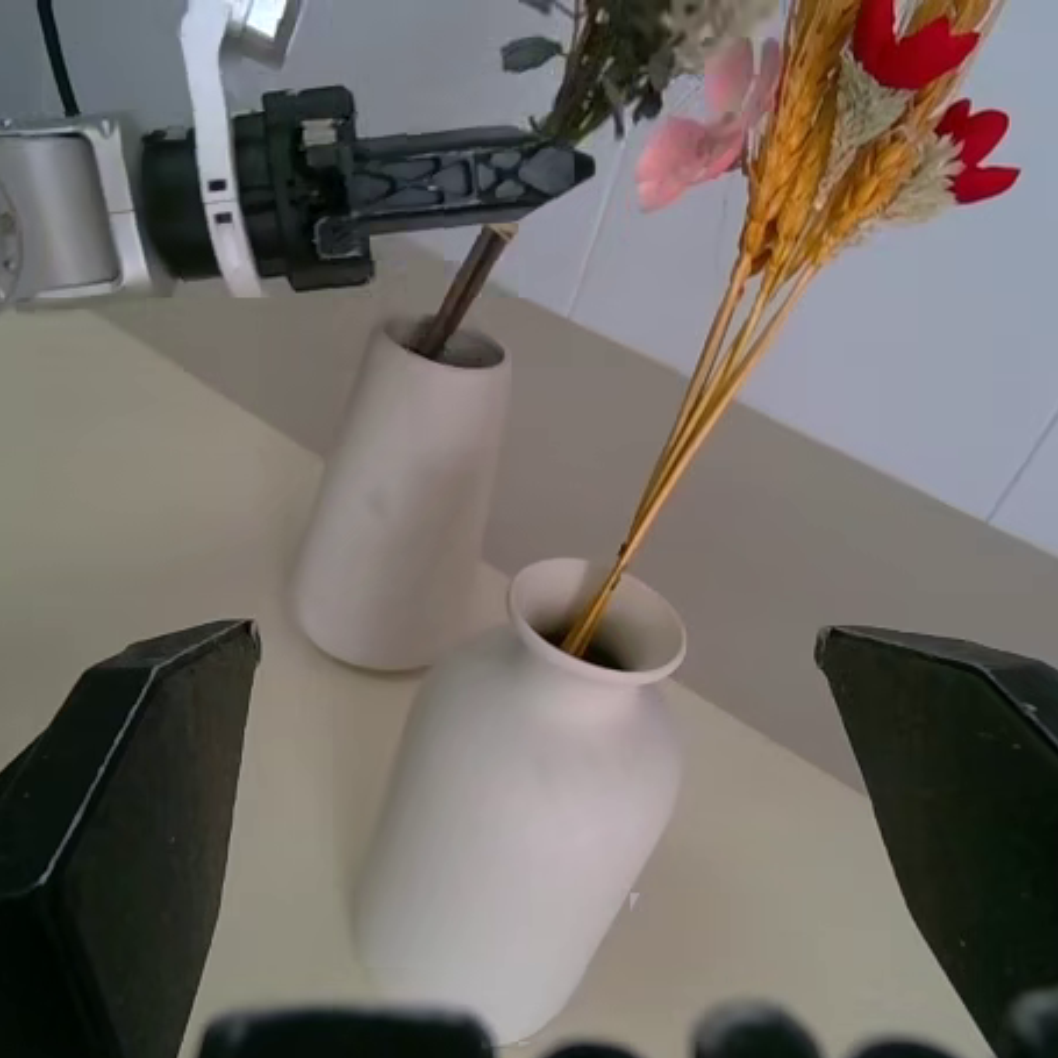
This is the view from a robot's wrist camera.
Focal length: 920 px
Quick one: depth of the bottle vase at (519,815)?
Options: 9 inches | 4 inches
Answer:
9 inches
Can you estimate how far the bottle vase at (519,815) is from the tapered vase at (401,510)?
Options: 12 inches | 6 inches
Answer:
6 inches
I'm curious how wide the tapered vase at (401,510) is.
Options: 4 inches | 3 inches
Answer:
3 inches
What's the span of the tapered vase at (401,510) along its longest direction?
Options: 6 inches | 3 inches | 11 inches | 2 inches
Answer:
6 inches
